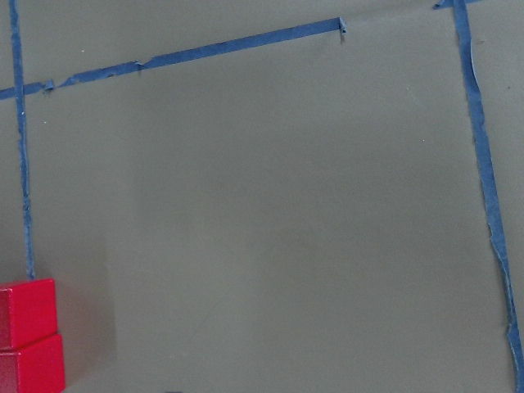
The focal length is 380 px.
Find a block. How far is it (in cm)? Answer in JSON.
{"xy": [28, 303], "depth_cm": 31.3}
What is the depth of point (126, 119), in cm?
34.4
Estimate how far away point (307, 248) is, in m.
0.31
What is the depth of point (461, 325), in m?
0.28
